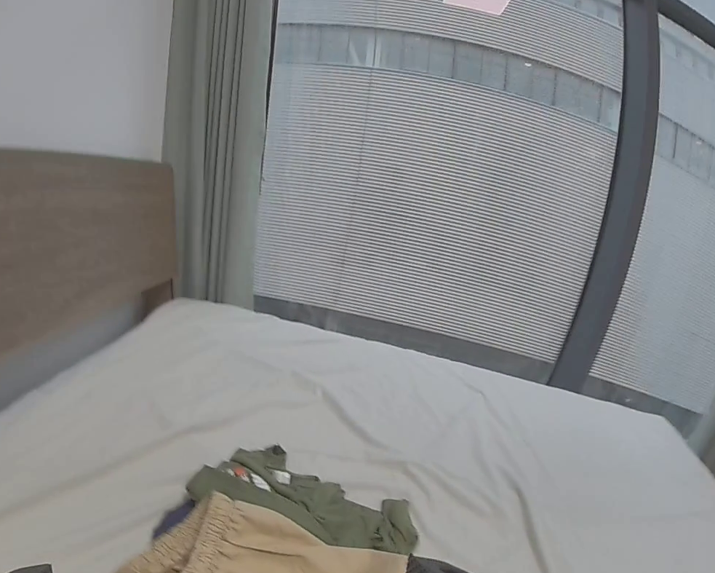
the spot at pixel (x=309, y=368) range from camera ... 0.95 meters
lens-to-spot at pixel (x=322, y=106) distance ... 1.48 meters
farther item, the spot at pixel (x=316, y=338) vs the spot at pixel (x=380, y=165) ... The spot at pixel (x=380, y=165)
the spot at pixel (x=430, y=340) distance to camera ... 1.65 meters
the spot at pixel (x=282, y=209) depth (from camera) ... 1.55 meters
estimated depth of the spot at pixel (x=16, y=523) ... 0.27 meters
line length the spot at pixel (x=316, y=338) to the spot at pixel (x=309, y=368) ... 0.23 meters
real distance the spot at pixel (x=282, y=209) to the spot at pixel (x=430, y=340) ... 0.82 meters
